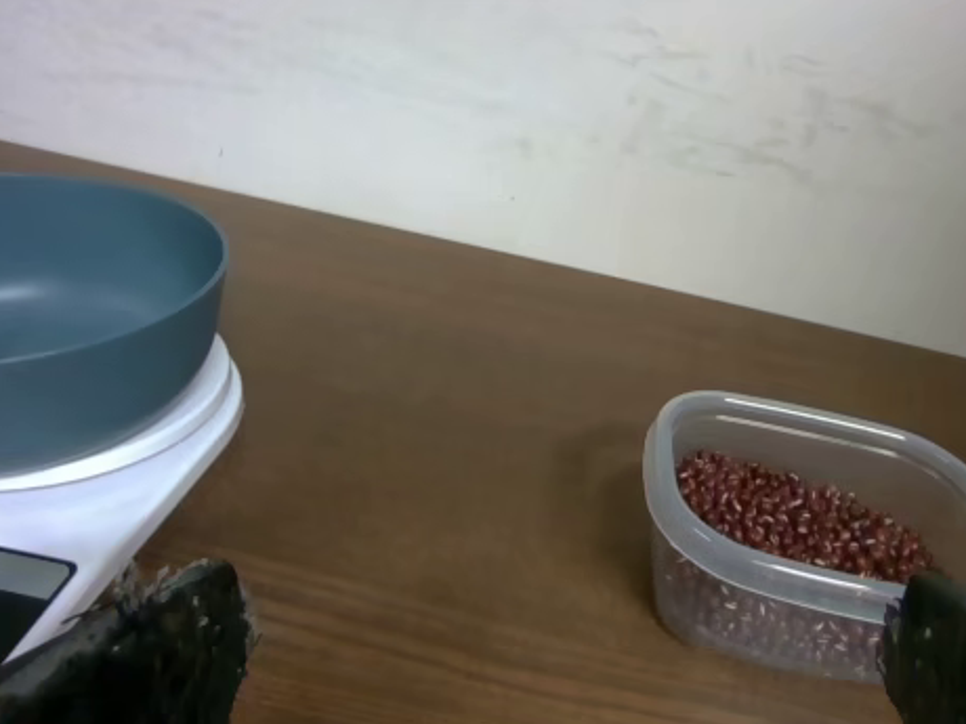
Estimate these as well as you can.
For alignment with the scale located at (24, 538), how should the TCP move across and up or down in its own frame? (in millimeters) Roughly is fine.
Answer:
204 to the left, 95 down
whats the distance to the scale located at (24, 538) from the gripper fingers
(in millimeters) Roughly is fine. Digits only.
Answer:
258
